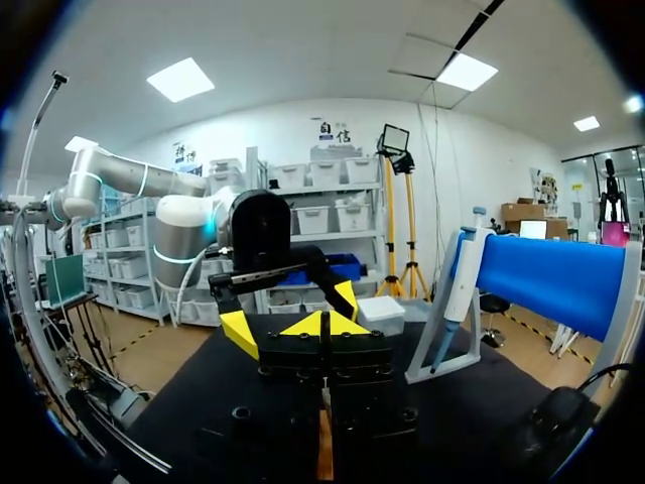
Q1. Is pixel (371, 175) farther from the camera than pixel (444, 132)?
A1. No

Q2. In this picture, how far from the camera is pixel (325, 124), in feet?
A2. 7.5 feet from the camera.

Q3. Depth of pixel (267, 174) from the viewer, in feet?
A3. Estimated at 7.4 feet.

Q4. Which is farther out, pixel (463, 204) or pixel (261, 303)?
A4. Pixel (463, 204) sits farther back.

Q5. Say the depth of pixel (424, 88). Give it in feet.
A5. Somewhere near 6.4 feet.

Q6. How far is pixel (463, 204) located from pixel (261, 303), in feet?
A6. Roughly 8.8 feet.

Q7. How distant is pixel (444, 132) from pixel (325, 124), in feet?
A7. Around 5.4 feet.

